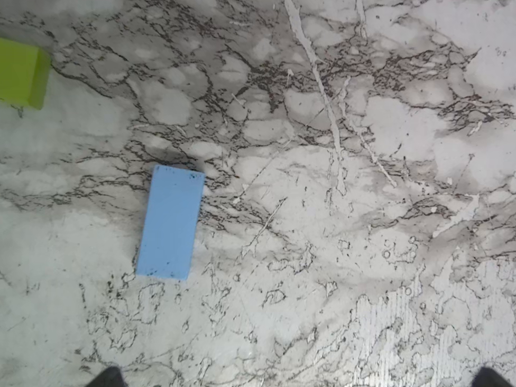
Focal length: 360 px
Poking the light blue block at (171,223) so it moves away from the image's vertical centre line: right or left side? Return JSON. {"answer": "right"}
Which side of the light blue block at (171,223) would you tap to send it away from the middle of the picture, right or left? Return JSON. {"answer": "right"}
